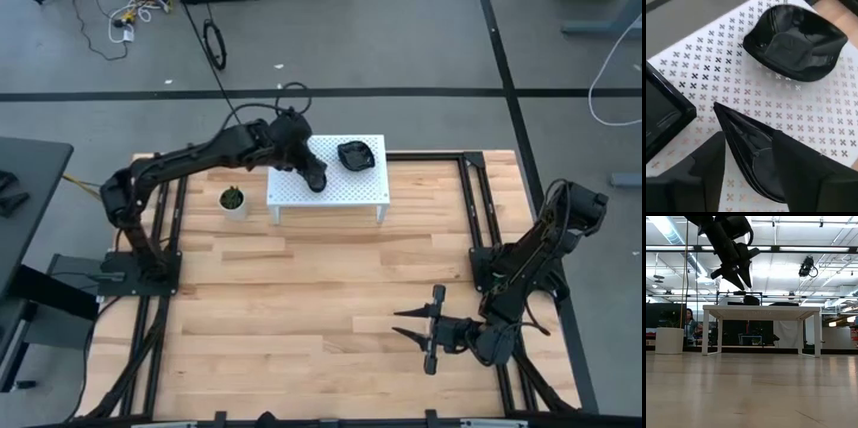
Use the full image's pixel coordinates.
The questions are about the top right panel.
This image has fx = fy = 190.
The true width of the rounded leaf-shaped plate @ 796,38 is 9 cm.
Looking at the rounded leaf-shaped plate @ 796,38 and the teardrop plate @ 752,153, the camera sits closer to the teardrop plate.
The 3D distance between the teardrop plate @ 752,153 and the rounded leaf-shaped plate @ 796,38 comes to 13 cm.
